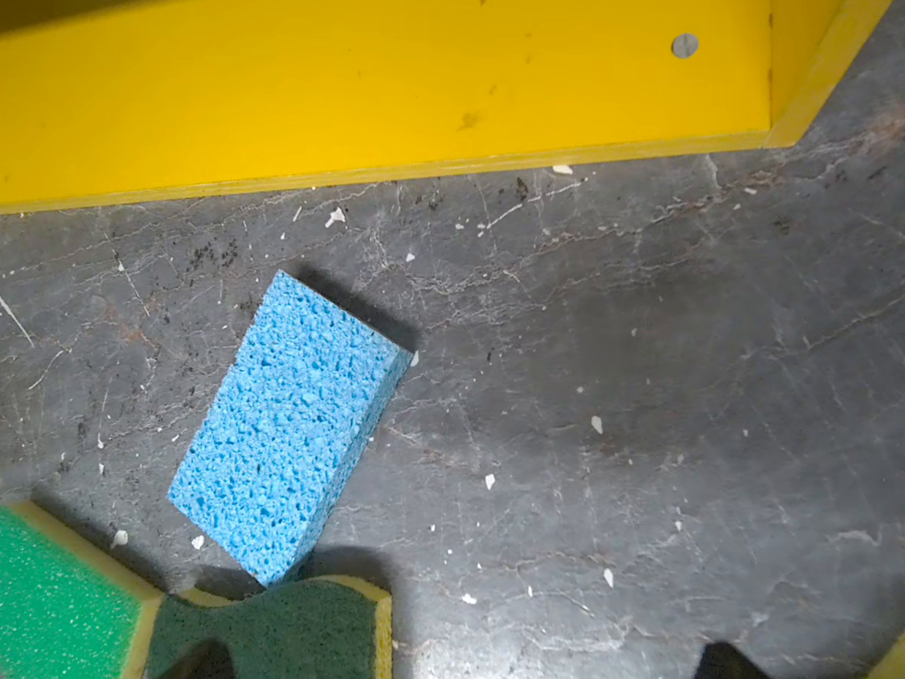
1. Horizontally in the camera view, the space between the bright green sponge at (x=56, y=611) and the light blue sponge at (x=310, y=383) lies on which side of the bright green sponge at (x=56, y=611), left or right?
right
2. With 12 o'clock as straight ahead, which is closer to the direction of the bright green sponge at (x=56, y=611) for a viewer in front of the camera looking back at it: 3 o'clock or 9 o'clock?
3 o'clock
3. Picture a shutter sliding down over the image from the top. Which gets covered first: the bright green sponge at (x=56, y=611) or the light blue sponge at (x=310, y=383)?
the light blue sponge
